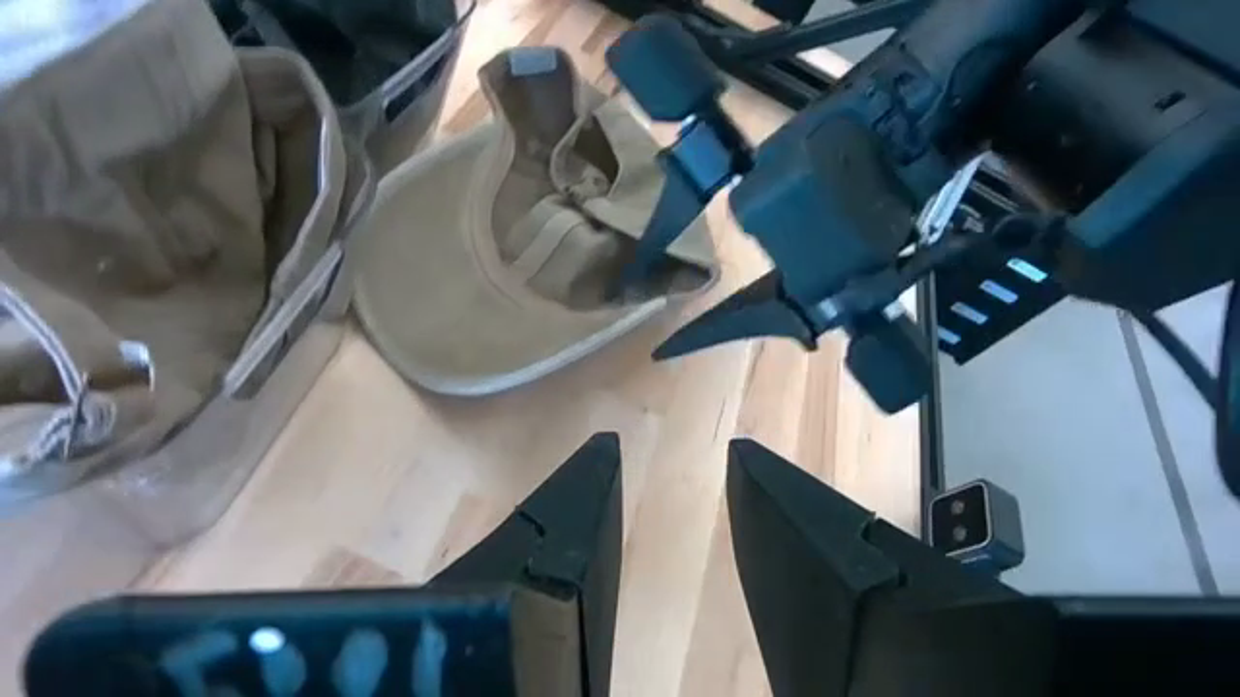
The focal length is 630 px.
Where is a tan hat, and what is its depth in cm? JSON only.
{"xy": [510, 213], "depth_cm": 43.3}
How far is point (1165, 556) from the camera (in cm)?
184.7
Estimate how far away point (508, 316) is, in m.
0.406
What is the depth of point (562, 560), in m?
0.064
